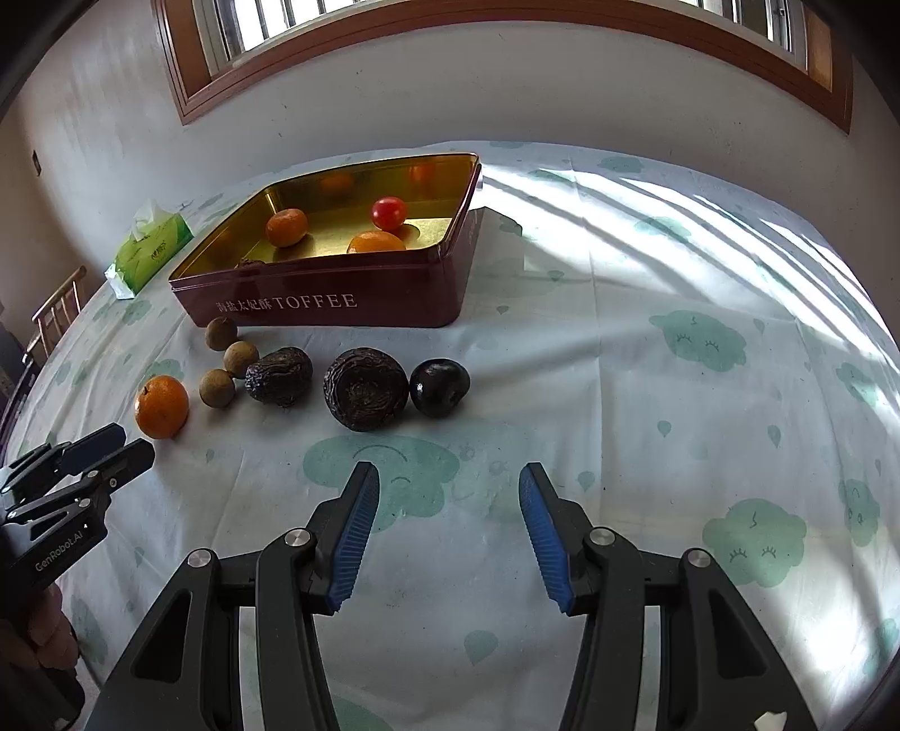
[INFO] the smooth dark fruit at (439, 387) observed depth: 0.149 m
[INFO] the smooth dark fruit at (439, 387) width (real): 0.025 m
